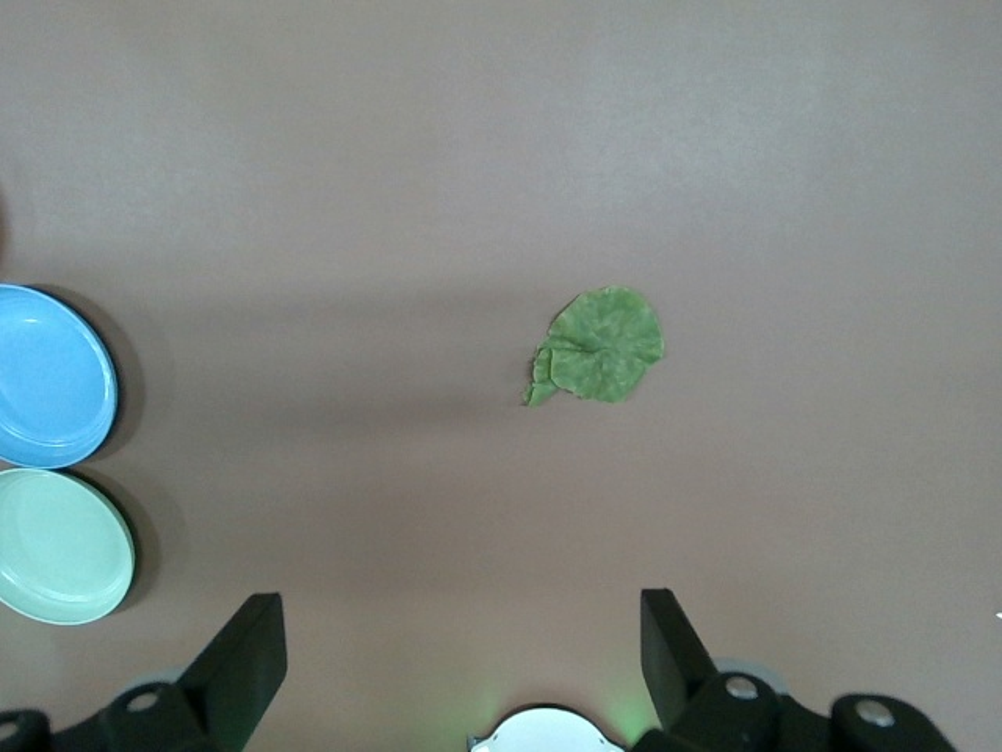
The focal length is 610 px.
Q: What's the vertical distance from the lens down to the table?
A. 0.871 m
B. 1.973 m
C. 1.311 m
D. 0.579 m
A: D.
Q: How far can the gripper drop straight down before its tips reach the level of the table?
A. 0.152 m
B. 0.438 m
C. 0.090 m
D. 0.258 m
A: B.
